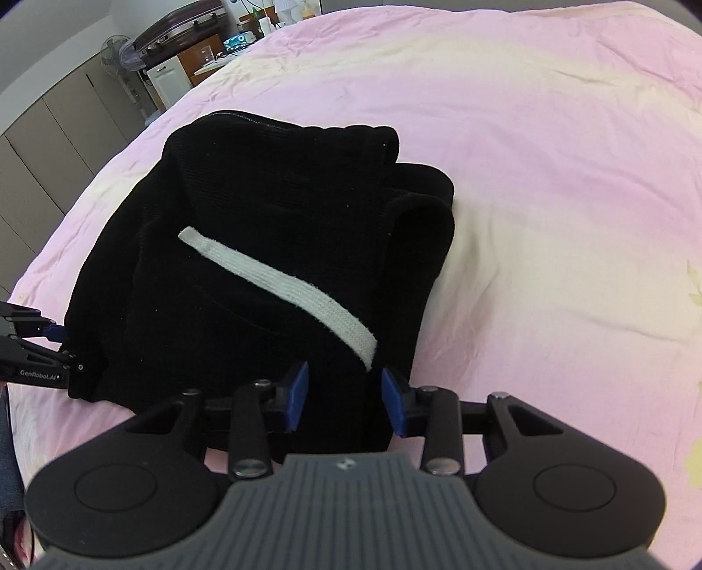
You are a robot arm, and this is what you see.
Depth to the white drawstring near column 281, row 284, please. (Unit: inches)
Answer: 5.9 inches
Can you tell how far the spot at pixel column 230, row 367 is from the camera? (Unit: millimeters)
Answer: 152 millimeters
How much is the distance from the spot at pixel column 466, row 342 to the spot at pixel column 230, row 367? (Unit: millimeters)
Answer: 127 millimeters
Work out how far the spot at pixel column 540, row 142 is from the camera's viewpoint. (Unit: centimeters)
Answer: 25.6 centimeters
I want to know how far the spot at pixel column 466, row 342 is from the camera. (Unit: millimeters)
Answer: 176 millimeters
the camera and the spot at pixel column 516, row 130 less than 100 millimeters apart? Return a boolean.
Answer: false
